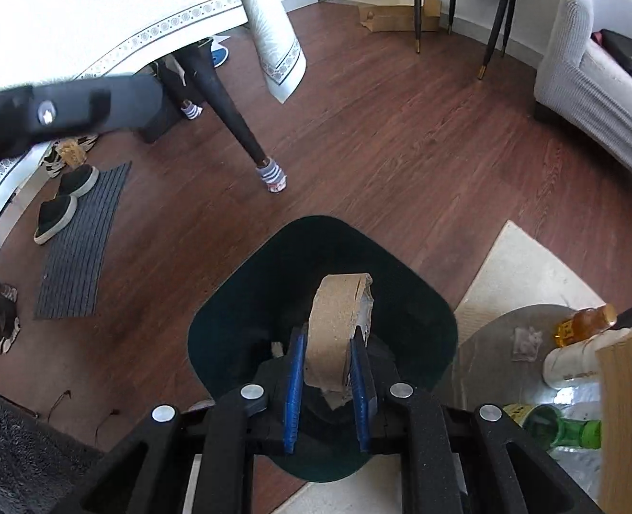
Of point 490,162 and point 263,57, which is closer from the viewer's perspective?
point 263,57

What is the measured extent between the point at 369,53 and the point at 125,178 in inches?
41.58

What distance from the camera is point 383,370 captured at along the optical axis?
0.091 meters

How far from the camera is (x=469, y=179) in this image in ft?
2.149

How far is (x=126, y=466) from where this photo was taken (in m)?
0.046

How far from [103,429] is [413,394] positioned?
78.8 cm

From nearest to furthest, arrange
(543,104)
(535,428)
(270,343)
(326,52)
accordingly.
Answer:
(535,428) < (270,343) < (543,104) < (326,52)

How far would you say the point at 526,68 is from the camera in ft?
2.993

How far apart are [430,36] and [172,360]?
1.649m

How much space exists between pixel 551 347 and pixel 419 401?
1.466ft

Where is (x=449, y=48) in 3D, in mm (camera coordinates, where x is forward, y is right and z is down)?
(998, 604, -966)

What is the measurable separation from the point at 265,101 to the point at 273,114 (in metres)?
0.097

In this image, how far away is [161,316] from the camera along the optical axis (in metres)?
0.598

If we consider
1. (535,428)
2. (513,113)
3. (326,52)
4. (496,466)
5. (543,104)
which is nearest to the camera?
(496,466)

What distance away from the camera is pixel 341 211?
656 millimetres

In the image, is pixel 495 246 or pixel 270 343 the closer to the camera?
pixel 270 343

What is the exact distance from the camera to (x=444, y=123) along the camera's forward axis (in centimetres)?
75.6

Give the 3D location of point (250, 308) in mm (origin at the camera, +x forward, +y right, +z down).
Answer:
(366, -84, 66)

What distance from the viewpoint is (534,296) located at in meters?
0.502

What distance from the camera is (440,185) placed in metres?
0.657

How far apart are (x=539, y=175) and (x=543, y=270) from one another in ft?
1.030

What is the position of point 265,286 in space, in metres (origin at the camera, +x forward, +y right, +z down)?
(0.358, -0.063, 0.036)

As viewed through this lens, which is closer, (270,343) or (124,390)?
(270,343)
